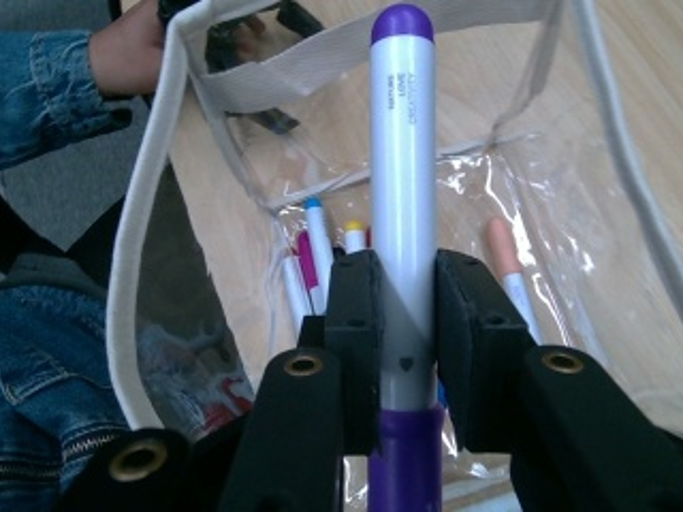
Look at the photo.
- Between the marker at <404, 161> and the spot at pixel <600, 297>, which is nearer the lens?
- The marker at <404, 161>
